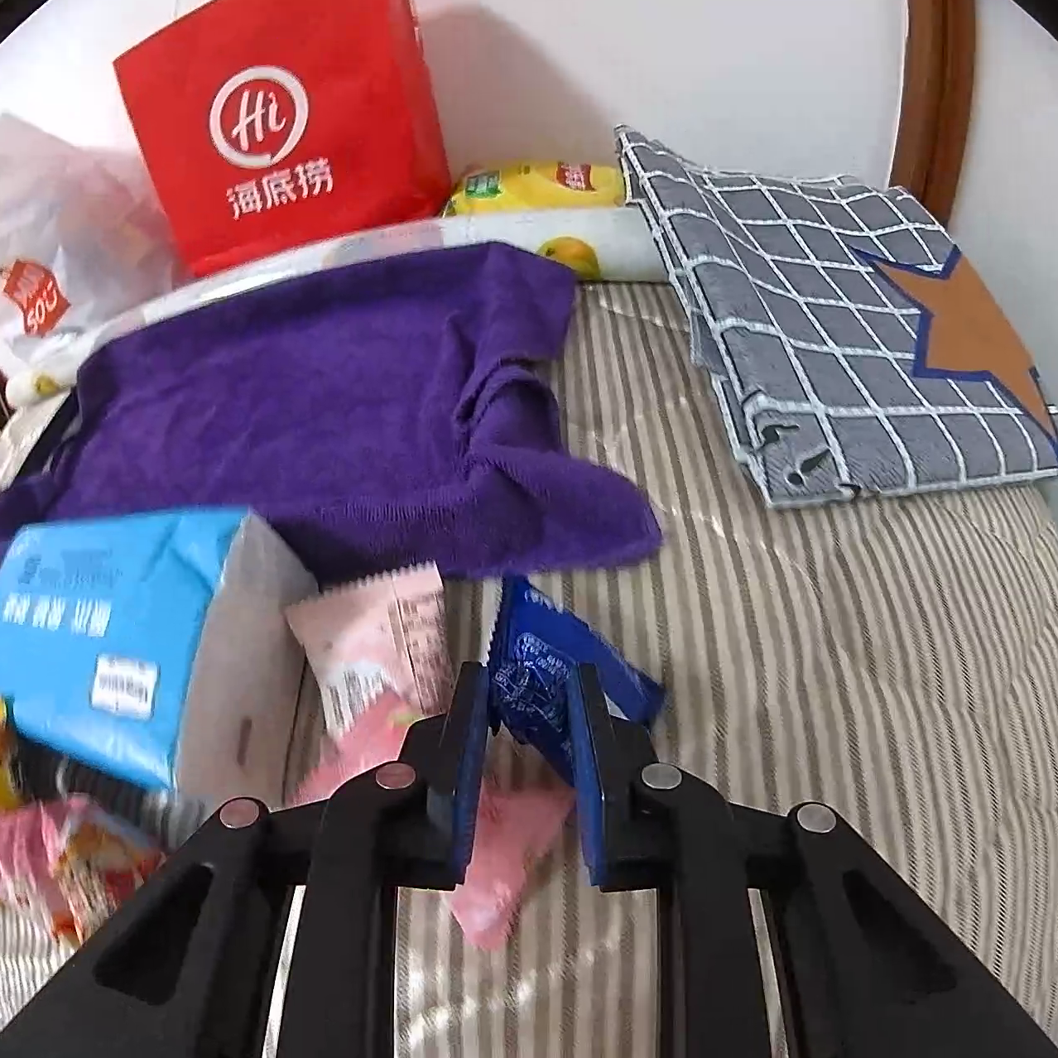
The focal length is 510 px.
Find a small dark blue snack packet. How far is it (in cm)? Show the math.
Position in the image: (539, 642)
Edges: (512, 734), (594, 630)
Apparent size = sqrt((594 - 512)^2 + (734 - 630)^2) = 132 px
Physical size: about 3.4 cm
Depth = focal length * physical size / apparent size = 510 * 3.4 / 132 = 13.1 cm
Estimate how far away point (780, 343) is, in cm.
19.5
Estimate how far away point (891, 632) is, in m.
0.156
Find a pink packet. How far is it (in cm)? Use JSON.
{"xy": [373, 634], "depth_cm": 15.1}
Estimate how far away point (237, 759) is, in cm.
12.0
